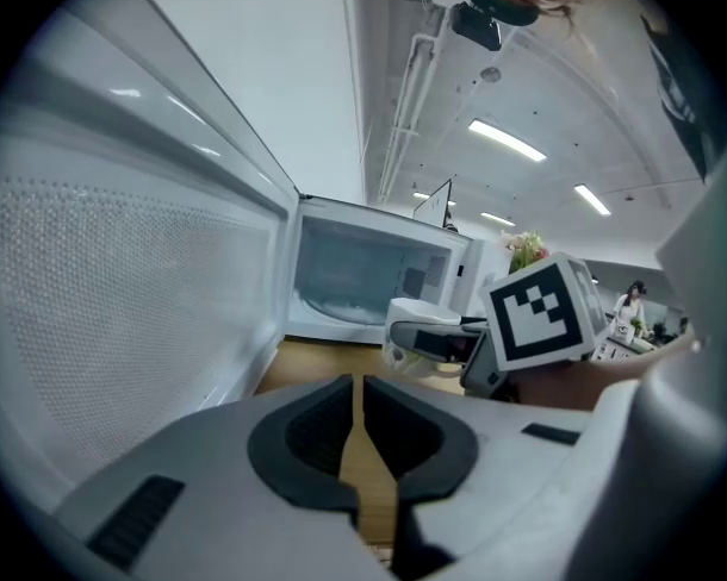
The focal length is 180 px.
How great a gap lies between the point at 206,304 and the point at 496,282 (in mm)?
199

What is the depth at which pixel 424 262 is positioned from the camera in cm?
42.4

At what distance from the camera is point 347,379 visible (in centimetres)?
10.0

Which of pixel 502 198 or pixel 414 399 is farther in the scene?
pixel 502 198

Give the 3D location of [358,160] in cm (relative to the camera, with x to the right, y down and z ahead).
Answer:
(-6.2, -161.9, 193.3)

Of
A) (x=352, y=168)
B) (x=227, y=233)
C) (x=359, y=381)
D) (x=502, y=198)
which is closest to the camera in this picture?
(x=227, y=233)

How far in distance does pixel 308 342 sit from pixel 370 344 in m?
0.12

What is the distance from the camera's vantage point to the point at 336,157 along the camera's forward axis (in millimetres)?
1067

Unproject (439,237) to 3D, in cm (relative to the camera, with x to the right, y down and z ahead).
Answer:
(14.1, -9.8, 31.3)

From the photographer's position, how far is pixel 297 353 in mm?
288

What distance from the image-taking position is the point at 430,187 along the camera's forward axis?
470.5 centimetres

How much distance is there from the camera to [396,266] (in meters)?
0.58

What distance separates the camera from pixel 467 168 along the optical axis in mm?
3464

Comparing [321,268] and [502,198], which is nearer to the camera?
[321,268]

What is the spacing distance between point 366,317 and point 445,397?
1.053 feet

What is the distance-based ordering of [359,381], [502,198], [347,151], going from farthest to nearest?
[502,198], [347,151], [359,381]

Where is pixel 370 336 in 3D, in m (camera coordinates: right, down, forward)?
(0.013, 0.088, 0.339)

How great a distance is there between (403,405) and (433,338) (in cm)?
9.7

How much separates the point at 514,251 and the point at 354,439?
48.0 cm

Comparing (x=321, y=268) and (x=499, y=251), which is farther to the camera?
(x=321, y=268)

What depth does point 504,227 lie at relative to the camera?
16.039 ft

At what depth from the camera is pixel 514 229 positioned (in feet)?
15.74

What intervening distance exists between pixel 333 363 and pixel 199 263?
0.811ft
